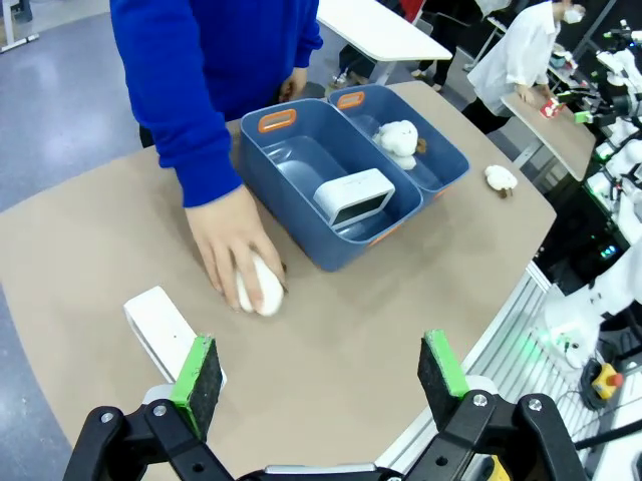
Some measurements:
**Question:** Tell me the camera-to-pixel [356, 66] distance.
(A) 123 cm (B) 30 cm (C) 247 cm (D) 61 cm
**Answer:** (C) 247 cm

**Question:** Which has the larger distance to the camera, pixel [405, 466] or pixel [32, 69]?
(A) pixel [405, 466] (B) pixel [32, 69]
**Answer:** (B) pixel [32, 69]

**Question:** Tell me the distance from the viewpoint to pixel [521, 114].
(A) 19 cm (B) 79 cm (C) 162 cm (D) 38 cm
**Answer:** (C) 162 cm

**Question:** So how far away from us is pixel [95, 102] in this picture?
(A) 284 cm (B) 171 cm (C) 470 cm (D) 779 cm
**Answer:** (B) 171 cm

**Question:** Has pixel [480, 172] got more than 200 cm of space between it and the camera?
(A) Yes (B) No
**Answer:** (B) No

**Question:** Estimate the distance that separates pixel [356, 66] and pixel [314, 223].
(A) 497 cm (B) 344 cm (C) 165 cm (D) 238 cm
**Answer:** (D) 238 cm

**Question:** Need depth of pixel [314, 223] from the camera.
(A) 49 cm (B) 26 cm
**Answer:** (A) 49 cm

